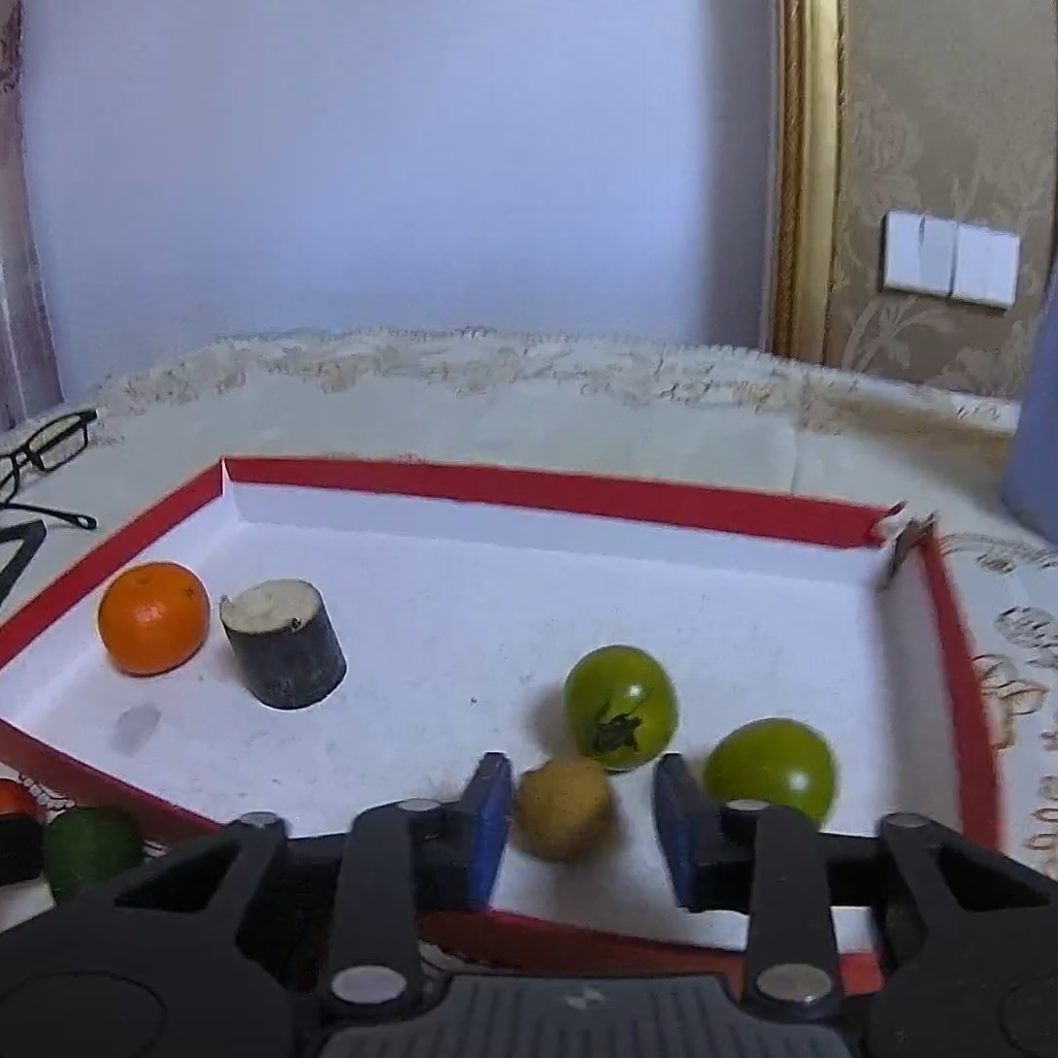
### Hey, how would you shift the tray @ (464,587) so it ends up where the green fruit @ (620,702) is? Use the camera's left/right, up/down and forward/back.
5.5 centimeters right, 3.1 centimeters down, 9.2 centimeters back.

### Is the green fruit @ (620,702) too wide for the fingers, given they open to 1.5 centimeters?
Yes.

